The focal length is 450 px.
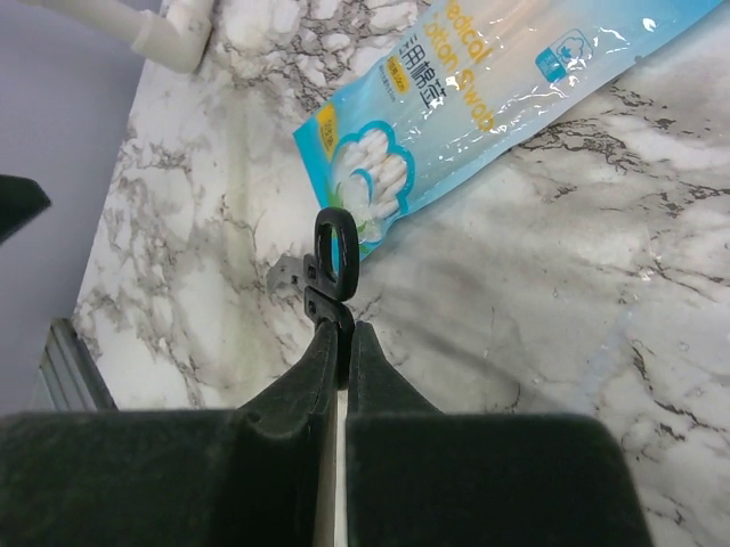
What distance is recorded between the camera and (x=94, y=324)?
470mm

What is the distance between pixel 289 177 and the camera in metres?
0.273

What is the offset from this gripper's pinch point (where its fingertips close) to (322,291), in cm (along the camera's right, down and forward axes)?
(-1.0, -1.4, 1.1)

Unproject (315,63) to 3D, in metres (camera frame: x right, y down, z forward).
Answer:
(-0.032, -0.129, 0.271)

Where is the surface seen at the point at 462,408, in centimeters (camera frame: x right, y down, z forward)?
(3.8, 5.3, 17.8)

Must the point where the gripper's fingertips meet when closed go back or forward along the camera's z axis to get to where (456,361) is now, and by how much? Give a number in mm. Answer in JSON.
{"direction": "forward", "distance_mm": 33}

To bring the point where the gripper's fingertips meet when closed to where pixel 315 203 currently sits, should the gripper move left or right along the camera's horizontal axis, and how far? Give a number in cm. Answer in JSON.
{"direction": "left", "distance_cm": 2.4}

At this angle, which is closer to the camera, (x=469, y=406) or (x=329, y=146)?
(x=469, y=406)

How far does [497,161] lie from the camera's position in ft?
0.594

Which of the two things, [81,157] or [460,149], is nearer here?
[460,149]

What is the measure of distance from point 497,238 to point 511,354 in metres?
0.045

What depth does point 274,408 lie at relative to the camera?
3.15 inches

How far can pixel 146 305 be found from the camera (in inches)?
15.23

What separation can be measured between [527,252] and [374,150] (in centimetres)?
8.5

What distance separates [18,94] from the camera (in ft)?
1.495

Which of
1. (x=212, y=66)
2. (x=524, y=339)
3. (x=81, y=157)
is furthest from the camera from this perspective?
(x=81, y=157)

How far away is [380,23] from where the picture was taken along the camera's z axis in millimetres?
237

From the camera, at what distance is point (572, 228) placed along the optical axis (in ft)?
0.520

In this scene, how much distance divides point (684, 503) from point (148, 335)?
1.219 ft

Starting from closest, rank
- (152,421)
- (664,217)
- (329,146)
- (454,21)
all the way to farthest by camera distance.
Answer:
(152,421) → (664,217) → (454,21) → (329,146)

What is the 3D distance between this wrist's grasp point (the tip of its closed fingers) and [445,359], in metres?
0.055

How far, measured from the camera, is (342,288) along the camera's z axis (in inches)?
5.55

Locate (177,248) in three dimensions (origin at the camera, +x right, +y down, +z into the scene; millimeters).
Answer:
(-154, -22, 360)

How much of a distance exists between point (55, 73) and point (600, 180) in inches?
21.55

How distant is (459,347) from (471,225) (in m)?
0.050

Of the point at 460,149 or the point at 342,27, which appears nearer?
the point at 460,149

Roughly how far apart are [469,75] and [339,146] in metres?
0.074
